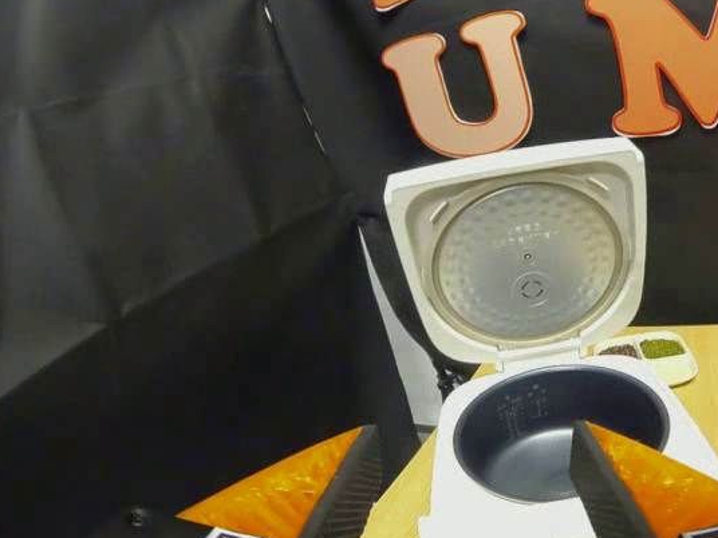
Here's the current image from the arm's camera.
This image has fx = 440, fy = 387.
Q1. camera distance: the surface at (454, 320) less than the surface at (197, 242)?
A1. Yes

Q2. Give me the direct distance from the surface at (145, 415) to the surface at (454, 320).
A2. Roughly 51.2 cm

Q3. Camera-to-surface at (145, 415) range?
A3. Roughly 58.4 cm

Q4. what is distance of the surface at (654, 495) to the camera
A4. Roughly 7.6 cm

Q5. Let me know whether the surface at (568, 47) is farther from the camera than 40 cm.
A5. Yes

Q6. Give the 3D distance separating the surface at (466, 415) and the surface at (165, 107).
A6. Roughly 76.2 cm

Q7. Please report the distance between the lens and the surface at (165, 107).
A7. Roughly 70.3 cm

